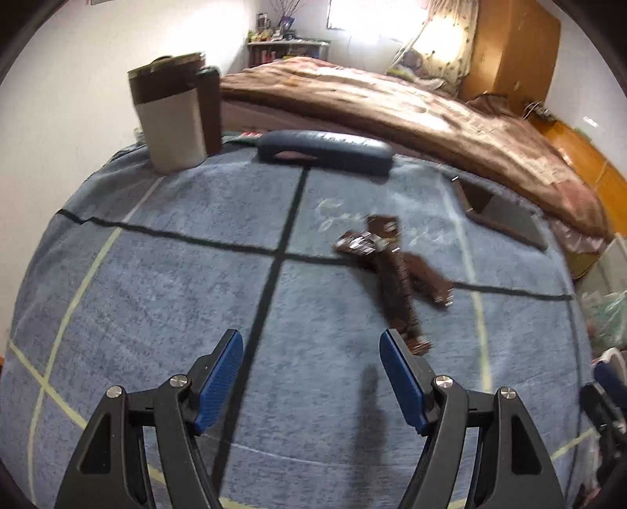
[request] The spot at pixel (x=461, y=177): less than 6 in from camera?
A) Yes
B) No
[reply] B) No
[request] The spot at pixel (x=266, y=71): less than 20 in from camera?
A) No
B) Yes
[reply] A) No
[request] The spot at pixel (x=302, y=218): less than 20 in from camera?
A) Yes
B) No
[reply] A) Yes
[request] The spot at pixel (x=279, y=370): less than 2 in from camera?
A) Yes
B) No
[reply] B) No
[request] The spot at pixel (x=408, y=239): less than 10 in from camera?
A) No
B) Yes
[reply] B) Yes
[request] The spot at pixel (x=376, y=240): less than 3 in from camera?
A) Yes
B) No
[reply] B) No
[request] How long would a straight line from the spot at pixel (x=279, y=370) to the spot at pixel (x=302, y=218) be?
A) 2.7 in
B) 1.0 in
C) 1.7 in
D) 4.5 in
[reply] D) 4.5 in
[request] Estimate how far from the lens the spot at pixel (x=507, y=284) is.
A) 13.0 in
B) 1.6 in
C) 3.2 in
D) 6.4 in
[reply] D) 6.4 in
